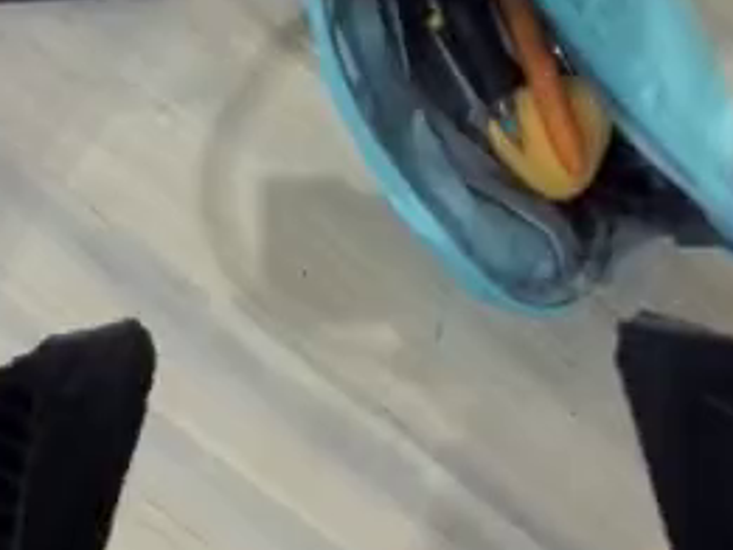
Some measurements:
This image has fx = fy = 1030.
In the real scene, the spot at (285, 262) and the spot at (579, 63) are separated by 0.155 metres, point to point.
The vector from the spot at (512, 492) to the spot at (181, 413) has a length of 0.139 metres.
In this image, the depth of the spot at (285, 262) is roughly 0.394 metres.
The additional distance from the camera to the spot at (512, 492), beyond the spot at (579, 63), is 0.141 metres.
The spot at (231, 29) appears at a camera distance of 0.367 metres.
The spot at (456, 116) appears at a camera distance of 0.339 metres.
